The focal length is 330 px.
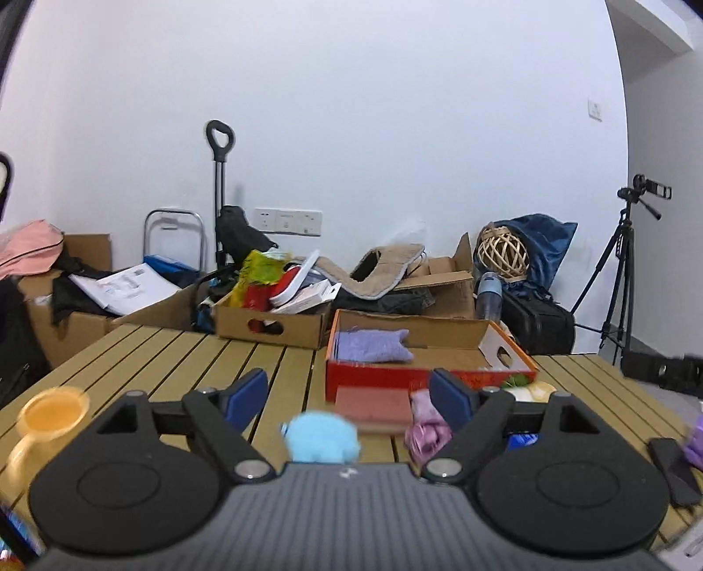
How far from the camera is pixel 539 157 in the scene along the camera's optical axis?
3.568 feet

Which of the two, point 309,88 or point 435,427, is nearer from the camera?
point 435,427

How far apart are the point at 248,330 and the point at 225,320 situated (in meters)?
0.051

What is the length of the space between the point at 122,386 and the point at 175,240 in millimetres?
928

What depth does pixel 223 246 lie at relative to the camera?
976 millimetres

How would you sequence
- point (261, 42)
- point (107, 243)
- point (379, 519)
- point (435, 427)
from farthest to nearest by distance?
1. point (107, 243)
2. point (261, 42)
3. point (435, 427)
4. point (379, 519)

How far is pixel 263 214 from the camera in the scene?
1.180 meters

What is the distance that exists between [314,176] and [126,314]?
0.787m

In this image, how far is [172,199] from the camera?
1.160 meters

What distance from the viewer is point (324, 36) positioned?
3.254ft

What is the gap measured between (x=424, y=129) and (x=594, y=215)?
853mm

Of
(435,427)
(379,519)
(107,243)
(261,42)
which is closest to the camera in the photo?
(379,519)

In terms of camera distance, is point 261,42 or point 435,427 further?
point 261,42

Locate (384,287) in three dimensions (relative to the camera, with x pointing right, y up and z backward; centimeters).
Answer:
(8.1, 1.2, -75.7)

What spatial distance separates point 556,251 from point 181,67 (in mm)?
1649

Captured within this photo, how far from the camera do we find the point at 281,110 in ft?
3.535

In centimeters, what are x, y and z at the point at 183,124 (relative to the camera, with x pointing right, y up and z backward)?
(-67.6, 68.8, -108.2)

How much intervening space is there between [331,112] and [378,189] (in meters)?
0.343

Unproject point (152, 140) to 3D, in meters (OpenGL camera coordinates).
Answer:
(-0.835, 0.647, -1.095)

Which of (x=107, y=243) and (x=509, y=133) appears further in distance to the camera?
(x=107, y=243)

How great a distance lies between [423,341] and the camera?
66.7cm

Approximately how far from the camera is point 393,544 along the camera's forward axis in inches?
1.54

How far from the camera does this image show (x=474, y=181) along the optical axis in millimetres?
1128
